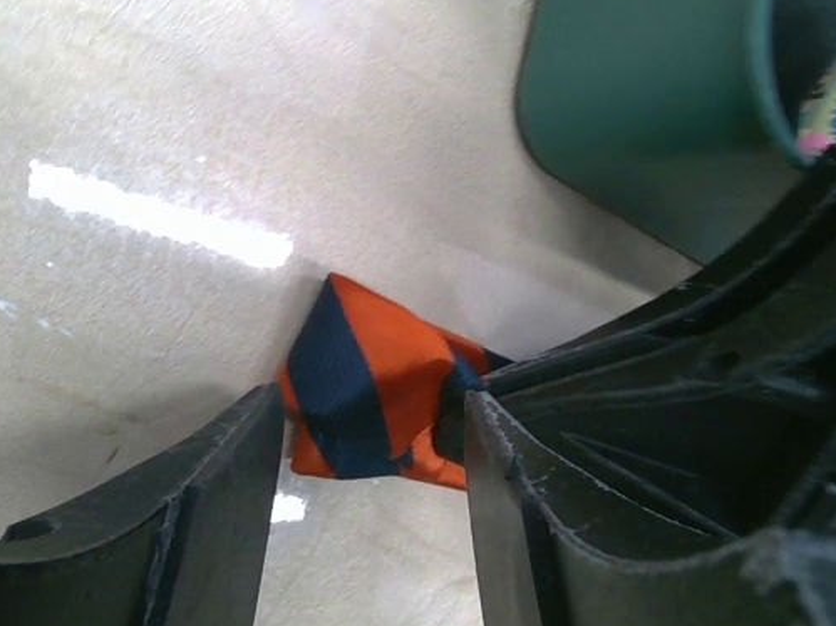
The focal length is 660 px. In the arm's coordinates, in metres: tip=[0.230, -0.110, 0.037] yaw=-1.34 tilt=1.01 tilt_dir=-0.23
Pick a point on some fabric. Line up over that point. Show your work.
Fabric: pixel (369, 377)
Where the gripper would land: (350, 402)
Gap right in the picture ≈ 0.004 m
Gap up in the picture ≈ 0.006 m
Picture right, in the arm's axes = (cos(yaw), sin(yaw)) = (cos(-1.34), sin(-1.34)) = (0.229, -0.973)
Picture up, in the arm's axes = (-sin(yaw), cos(yaw)) = (0.973, 0.229)
Move = gap right × picture right + gap up × picture up = 0.004 × (0.229, -0.973) + 0.006 × (0.973, 0.229) = (0.007, -0.003) m
Goal = tip + move = (0.230, -0.110) + (0.007, -0.003) = (0.237, -0.113) m
Length of the move = √(0.007² + (-0.003)²) = 0.008 m
Lined up before the move (within 0.02 m)? 0.008 < 0.02, so yes
